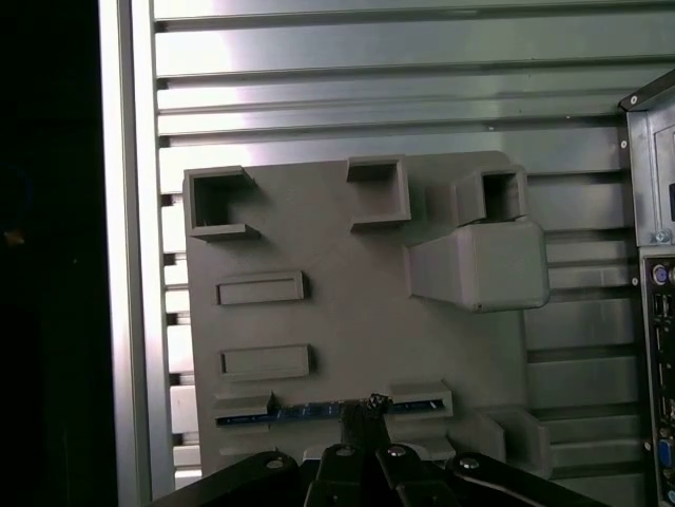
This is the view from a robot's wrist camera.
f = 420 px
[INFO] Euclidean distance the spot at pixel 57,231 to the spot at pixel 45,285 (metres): 0.138
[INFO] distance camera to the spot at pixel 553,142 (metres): 0.284
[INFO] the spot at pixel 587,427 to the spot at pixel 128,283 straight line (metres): 0.324
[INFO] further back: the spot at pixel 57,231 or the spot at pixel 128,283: spot at pixel 57,231
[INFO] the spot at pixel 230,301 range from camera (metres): 0.260
